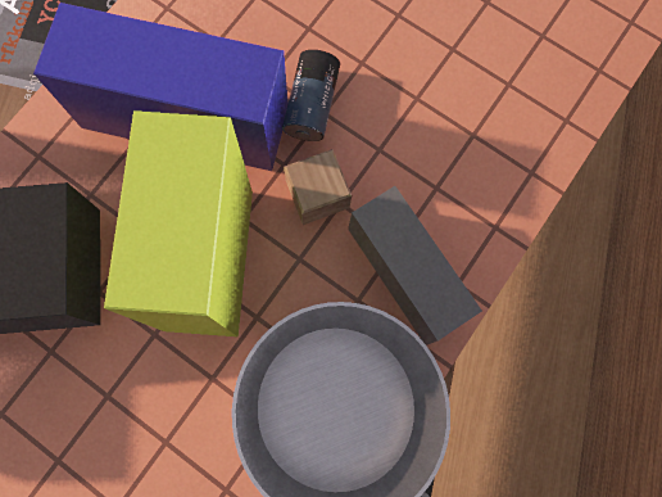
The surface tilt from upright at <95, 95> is 0°.
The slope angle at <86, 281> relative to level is 90°.
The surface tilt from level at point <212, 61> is 0°.
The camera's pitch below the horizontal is 79°.
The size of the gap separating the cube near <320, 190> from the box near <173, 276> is 0.021 m.
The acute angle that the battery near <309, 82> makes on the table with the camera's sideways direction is 78°.
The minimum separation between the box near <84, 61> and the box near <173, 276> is 0.015 m.
